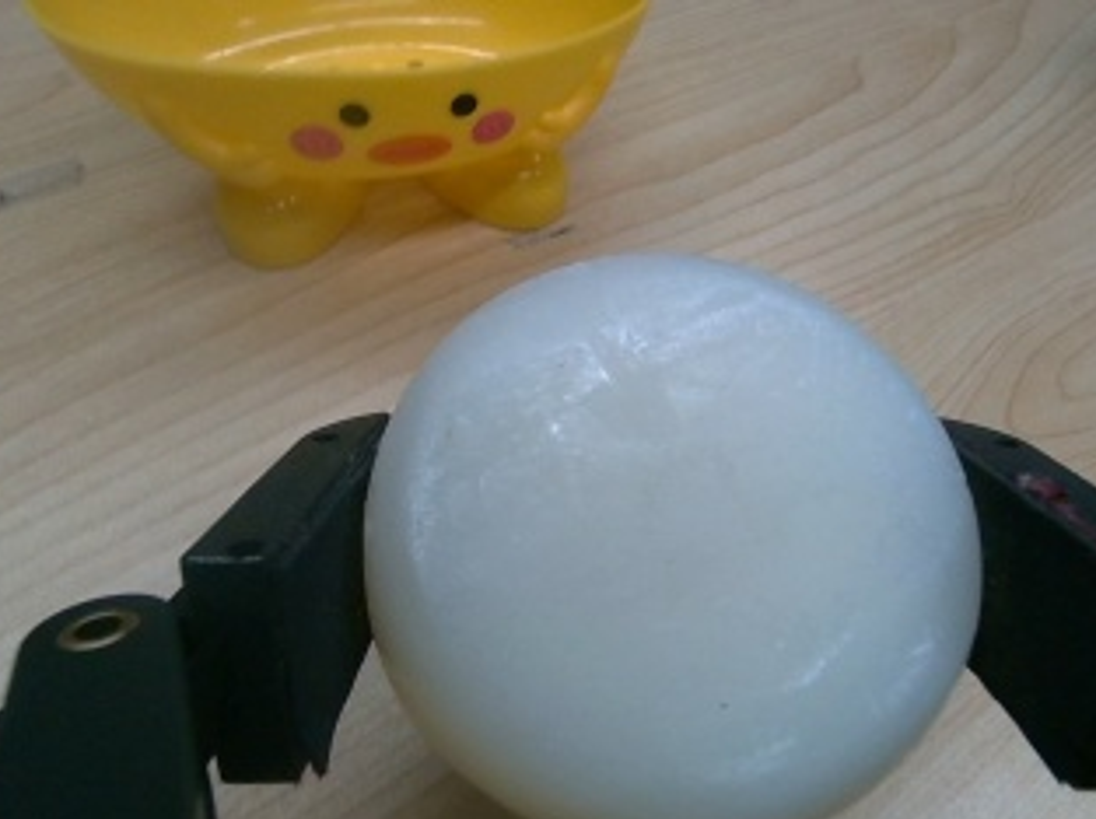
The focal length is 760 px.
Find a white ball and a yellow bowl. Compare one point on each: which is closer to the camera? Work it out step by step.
White ball: at (674, 540), depth ≈ 7.2 cm
Yellow bowl: at (323, 96), depth ≈ 13.9 cm
Comparison: 7.2 < 13.9
Closer to the camera: white ball
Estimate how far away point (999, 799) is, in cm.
13.9
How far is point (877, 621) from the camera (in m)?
0.071
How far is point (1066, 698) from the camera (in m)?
0.072
